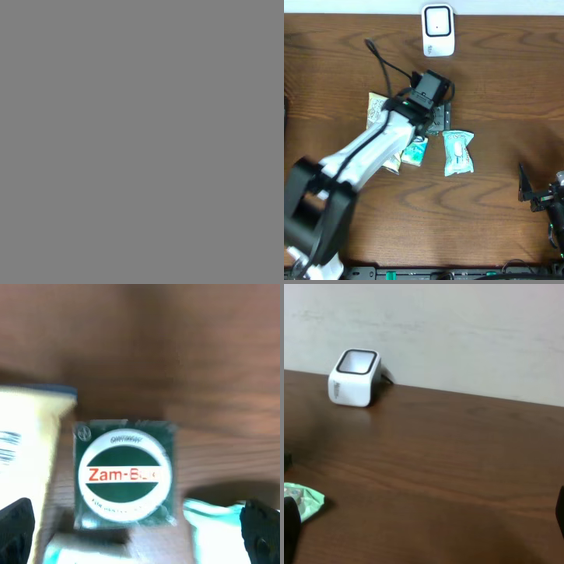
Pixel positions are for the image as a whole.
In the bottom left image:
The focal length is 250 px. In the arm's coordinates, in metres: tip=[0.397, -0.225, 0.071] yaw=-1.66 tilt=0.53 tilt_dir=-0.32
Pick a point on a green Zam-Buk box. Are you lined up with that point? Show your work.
Green Zam-Buk box: pixel (123, 475)
Where the gripper would land: (122, 488)
Offset right in the picture: about 0.001 m
Offset up in the picture: about 0.007 m
Picture right, in the arm's axes = (cos(yaw), sin(yaw)) = (cos(-1.66), sin(-1.66)) = (-0.089, -0.996)
Picture up, in the arm's axes = (-sin(yaw), cos(yaw)) = (0.996, -0.089)
Move = offset right * picture right + offset up * picture up = 0.001 * (-0.089, -0.996) + 0.007 * (0.996, -0.089) = (0.007, -0.002) m
New position = tip + move = (0.397, -0.225) + (0.007, -0.002) = (0.404, -0.227) m
Distance to move = sqrt(0.007^2 + (-0.002)^2) = 0.007 m
Lined up (within 0.02 m)? 0.007 < 0.02, so yes
